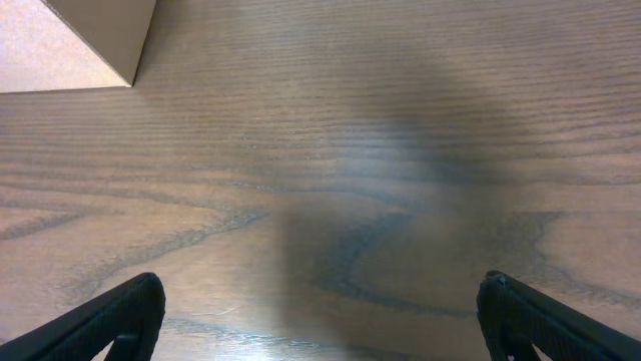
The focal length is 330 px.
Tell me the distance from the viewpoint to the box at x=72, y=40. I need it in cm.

The box sits about 18.9 centimeters away.

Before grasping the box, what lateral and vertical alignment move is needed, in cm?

14.5 centimeters to the left and 6.7 centimeters up, then it's aligned.

